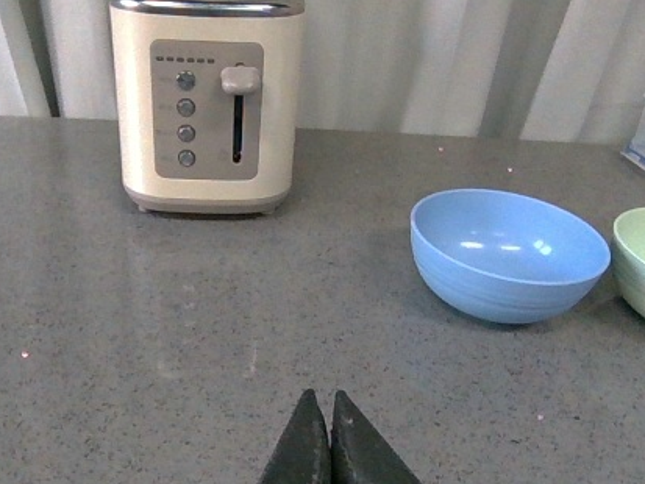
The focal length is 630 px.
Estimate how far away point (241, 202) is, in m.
0.528
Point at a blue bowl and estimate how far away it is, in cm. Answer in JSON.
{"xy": [505, 256], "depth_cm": 48.9}
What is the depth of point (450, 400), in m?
0.372
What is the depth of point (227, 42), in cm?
46.1
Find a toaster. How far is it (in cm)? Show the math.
Location: (206, 35)
Endpoints: (117, 87), (297, 87)
Apparent size = 297 - 117 = 180 px
Physical size ≈ 14.1 cm
Distance from the camera = focal length * physical size / apparent size = 630 * 14.1 / 180 = 49.4 cm
